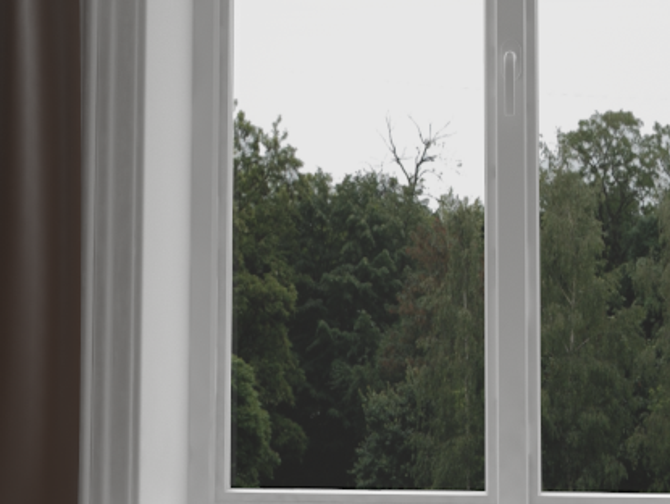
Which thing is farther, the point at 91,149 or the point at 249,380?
the point at 249,380

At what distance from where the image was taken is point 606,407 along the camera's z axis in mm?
2400

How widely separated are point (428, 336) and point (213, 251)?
15.8 inches

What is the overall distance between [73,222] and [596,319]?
2.95 feet

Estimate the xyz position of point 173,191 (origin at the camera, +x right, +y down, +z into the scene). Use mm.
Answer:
(-268, -100, 2393)

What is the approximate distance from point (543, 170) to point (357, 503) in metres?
0.65

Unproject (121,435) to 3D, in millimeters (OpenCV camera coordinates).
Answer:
(-324, 280, 2187)

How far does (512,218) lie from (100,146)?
700 mm

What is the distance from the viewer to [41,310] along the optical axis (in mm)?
2060

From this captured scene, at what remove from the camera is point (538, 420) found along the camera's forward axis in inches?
94.5

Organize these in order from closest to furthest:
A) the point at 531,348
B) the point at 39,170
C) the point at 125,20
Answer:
the point at 39,170 < the point at 125,20 < the point at 531,348

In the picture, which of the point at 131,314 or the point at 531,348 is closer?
the point at 131,314

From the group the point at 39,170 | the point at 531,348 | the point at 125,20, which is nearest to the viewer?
the point at 39,170

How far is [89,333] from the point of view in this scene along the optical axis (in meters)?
2.18

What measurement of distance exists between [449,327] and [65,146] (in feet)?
2.45

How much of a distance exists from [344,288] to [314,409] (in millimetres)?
217

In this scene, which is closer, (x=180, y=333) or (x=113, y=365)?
(x=113, y=365)

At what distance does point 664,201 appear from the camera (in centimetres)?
241

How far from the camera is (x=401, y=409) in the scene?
2.46 meters

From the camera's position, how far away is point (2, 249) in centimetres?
208

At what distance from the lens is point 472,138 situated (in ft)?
8.13

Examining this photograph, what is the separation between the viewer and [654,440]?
7.82ft

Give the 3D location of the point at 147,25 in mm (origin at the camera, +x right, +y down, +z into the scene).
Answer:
(-293, -355, 2259)
